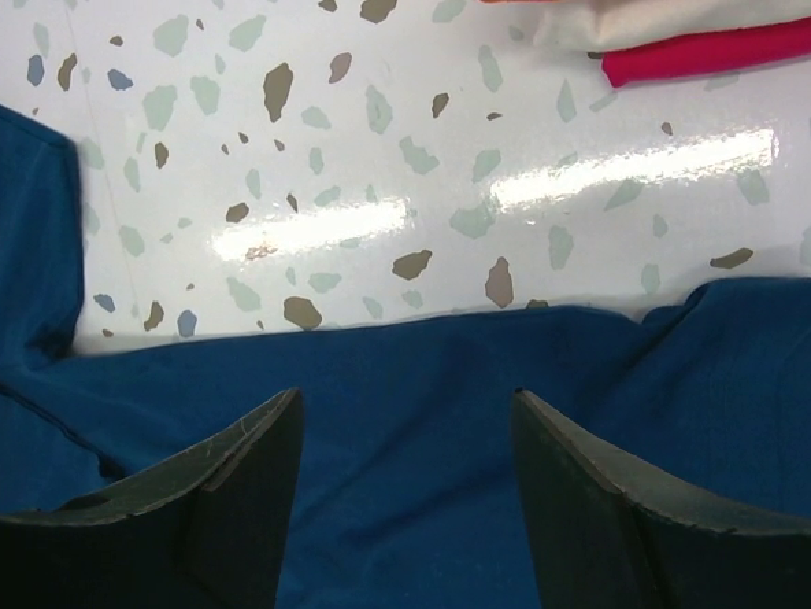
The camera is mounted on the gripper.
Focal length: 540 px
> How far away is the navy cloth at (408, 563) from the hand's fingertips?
approx. 15 centimeters
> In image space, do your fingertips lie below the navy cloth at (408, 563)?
no
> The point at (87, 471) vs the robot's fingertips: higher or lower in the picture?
lower
